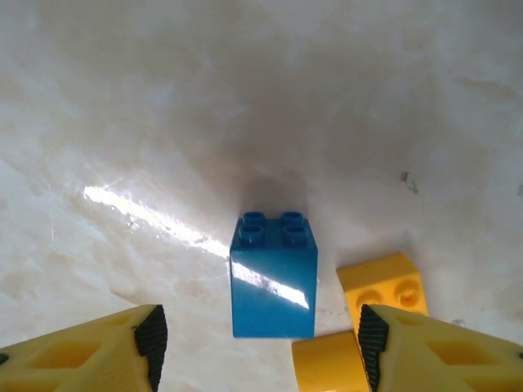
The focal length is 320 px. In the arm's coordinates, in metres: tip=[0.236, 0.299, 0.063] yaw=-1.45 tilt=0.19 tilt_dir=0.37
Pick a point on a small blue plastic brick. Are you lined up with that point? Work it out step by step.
Small blue plastic brick: pixel (273, 251)
Spot straight below the gripper: (266, 278)
Gap right in the image ≈ 0.002 m
Gap up in the image ≈ 0.011 m
Image right, in the arm's axes = (cos(yaw), sin(yaw)) = (cos(-1.45), sin(-1.45)) = (0.121, -0.993)
Image up, in the arm's axes = (-sin(yaw), cos(yaw)) = (0.993, 0.121)
Move = gap right · image right + gap up · image up = 0.002 · (0.121, -0.993) + 0.011 · (0.993, 0.121) = (0.011, -0.001) m
Goal = tip + move = (0.236, 0.299) + (0.011, -0.001) = (0.247, 0.298) m
Distance to move = √(0.011² + (-0.001)²) = 0.011 m
Lined up (within 0.02 m)? 0.011 < 0.02, so yes
